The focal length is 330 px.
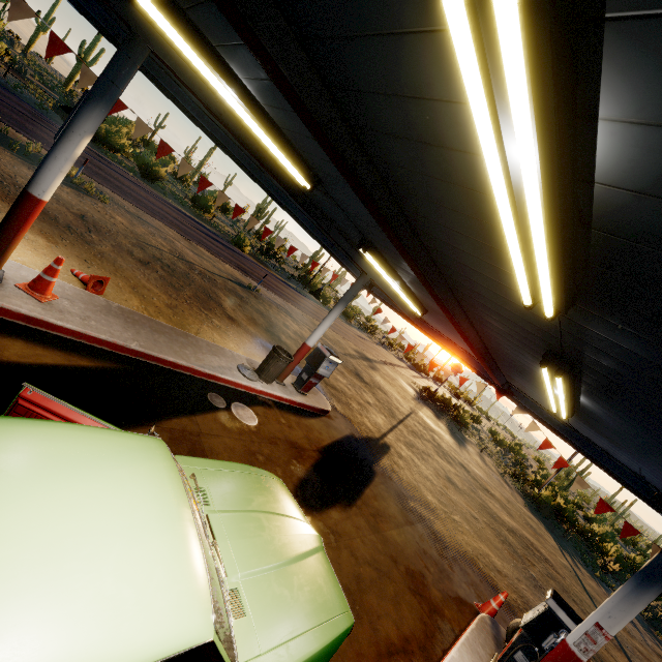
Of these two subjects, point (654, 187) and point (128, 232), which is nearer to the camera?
point (654, 187)

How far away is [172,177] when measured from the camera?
39250mm

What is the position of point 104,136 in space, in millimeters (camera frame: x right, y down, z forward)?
(-13976, -12057, 20469)

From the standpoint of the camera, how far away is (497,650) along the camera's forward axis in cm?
591

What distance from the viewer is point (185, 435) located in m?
5.18

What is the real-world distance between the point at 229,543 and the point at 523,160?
131 inches

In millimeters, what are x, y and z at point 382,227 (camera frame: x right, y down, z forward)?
(568, -1153, 3670)

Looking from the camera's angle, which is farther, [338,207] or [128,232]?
[128,232]

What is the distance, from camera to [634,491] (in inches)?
274

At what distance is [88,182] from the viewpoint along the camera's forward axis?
12359mm

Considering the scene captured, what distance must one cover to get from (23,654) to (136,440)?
1.32m

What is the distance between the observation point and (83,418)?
2.89 meters

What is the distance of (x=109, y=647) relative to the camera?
1.43m

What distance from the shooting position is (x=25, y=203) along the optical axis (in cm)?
452

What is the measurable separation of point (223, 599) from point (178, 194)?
1141 inches

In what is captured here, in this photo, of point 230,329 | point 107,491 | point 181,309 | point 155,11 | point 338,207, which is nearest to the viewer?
point 107,491

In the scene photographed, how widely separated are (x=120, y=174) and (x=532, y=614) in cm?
2373

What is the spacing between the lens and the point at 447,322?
24.6 ft

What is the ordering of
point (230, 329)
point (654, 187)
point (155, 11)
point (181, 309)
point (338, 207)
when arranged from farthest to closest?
1. point (230, 329)
2. point (181, 309)
3. point (338, 207)
4. point (155, 11)
5. point (654, 187)

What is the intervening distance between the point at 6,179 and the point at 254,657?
36.0 feet

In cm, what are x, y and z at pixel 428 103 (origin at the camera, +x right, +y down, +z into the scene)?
(51, -119, 174)

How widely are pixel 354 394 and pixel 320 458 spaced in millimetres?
7566

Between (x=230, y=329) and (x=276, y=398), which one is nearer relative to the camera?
(x=276, y=398)
